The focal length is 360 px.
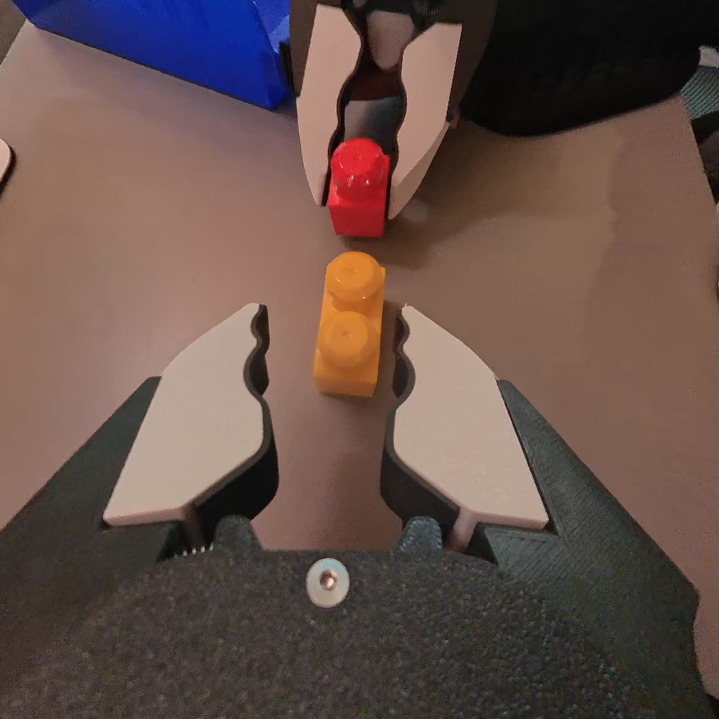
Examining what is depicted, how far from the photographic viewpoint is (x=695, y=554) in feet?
0.63

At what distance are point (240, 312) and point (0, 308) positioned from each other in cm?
22.0

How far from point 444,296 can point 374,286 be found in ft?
0.25

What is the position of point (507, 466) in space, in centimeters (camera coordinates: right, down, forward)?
(2.8, 2.1, 7.4)

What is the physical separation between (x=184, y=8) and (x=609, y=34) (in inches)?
11.38

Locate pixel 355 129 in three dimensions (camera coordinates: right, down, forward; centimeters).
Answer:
(-0.4, -17.7, 26.5)

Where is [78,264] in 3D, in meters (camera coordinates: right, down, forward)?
(-0.191, -0.064, 0.226)

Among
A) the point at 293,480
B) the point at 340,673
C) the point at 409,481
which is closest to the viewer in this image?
the point at 340,673

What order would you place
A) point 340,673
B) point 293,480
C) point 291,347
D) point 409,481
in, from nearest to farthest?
point 340,673, point 409,481, point 293,480, point 291,347

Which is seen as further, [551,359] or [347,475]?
[551,359]

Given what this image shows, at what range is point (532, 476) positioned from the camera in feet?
0.24

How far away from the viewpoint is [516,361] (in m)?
0.22

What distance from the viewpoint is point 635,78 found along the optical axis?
262 mm

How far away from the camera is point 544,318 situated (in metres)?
0.23

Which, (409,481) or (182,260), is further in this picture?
(182,260)

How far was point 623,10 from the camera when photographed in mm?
230

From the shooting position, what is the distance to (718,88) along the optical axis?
1.031 ft

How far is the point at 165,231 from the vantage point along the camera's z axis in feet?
0.77

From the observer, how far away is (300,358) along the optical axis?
214 millimetres

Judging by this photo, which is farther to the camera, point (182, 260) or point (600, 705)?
point (182, 260)

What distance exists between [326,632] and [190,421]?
4.9 cm

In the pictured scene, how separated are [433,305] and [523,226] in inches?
3.40

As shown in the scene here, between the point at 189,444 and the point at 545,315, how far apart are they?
0.22 meters
